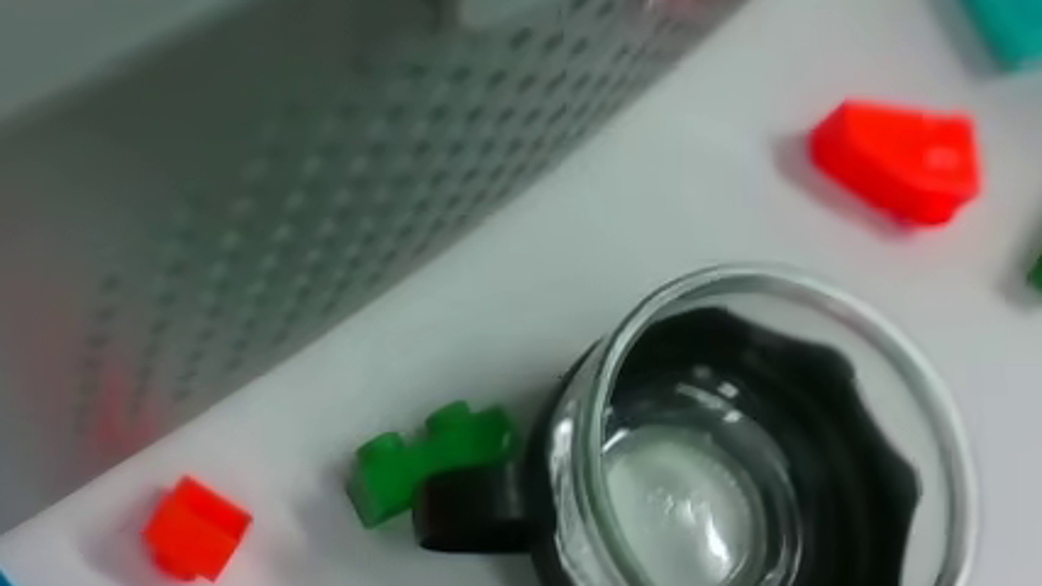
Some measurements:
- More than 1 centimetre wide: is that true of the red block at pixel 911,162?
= Yes.
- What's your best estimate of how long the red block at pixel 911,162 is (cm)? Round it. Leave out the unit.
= 4
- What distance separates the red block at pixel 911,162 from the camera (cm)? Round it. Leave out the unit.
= 33
